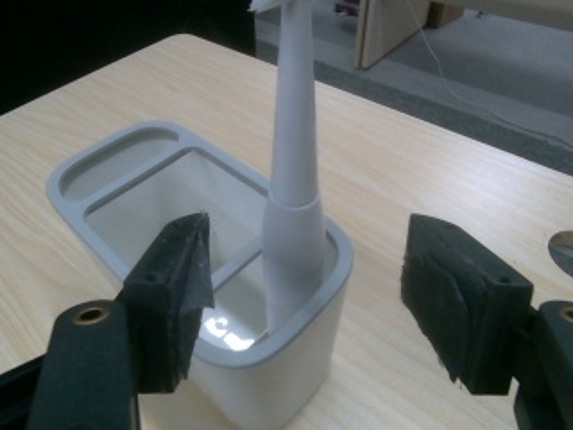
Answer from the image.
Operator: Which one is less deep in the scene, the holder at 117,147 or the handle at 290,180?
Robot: handle
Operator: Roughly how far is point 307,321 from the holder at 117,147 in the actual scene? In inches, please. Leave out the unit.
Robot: 5.6
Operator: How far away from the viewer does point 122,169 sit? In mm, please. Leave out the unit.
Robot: 207
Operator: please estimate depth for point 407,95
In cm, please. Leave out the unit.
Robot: 148.7
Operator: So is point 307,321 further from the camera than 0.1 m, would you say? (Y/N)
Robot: Y
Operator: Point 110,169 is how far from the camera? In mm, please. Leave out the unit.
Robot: 204
